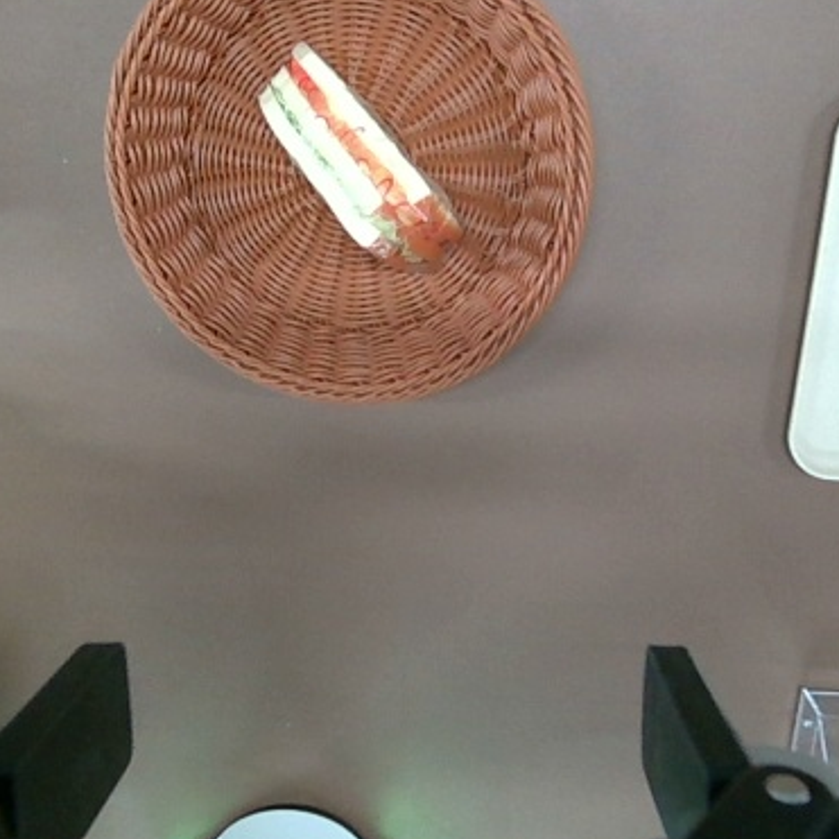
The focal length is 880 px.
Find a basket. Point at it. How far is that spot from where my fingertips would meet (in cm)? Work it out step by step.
Where the fingertips would meet: at (393, 659), depth ≈ 16.3 cm
Basket: at (204, 286), depth ≈ 57.0 cm
Forward = object depth − fingertip depth = 57.0 − 16.3 = 40.7 cm
Right of the fingertips ≈ -15.3 cm
Down from the fingertips ≈ -11.2 cm
Distance = √(forward² + right² + down²) = √(40.7² + (-15.3)² + (-11.2)²) = 44.9 cm
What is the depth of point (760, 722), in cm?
68.6
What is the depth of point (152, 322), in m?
0.61
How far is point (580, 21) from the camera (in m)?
0.55
